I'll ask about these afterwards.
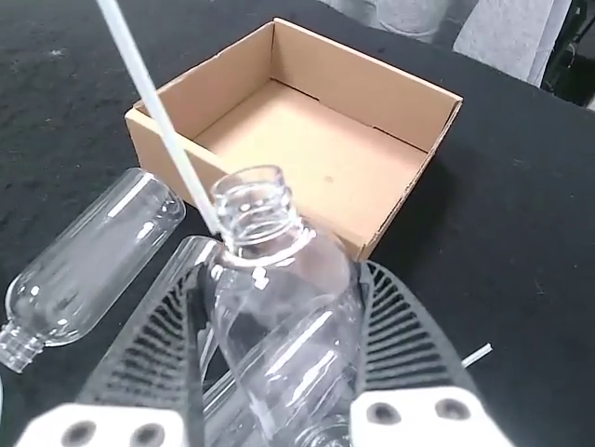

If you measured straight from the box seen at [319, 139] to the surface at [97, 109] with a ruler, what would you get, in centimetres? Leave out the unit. 17.1
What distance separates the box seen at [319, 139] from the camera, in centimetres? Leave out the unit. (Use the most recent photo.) 31.2
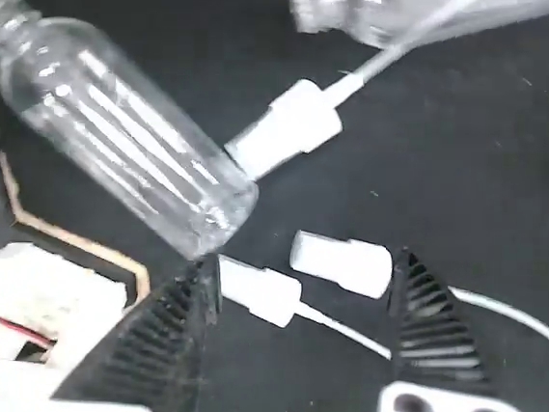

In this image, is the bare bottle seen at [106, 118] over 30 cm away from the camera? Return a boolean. False
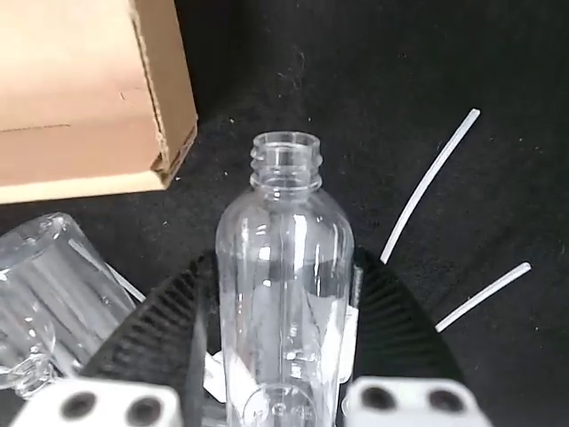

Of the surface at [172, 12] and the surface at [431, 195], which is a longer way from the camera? surface at [431, 195]
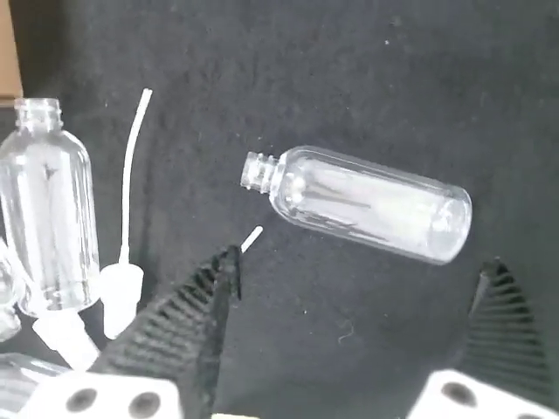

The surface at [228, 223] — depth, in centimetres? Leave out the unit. 22.8
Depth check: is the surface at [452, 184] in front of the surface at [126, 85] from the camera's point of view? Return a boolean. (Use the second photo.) False
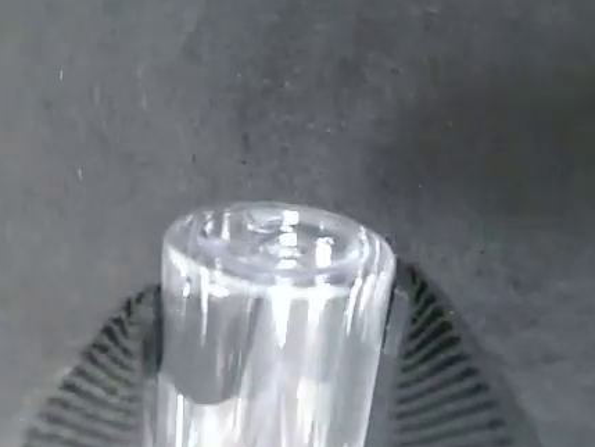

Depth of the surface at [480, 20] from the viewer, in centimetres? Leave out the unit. 13.6
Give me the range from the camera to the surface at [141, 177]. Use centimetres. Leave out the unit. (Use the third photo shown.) 11.2
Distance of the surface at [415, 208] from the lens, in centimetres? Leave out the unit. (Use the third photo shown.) 17.5
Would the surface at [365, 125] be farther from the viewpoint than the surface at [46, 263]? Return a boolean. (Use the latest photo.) False
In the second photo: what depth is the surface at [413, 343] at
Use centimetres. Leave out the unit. 9.3
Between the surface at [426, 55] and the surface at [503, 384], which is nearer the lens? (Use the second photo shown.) surface at [503, 384]
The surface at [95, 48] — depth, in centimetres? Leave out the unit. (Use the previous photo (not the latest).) 20.3
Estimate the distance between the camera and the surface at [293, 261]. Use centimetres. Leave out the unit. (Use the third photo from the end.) 11.5
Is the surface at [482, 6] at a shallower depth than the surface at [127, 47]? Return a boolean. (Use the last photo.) True
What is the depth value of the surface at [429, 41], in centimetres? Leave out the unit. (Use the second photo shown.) 18.1
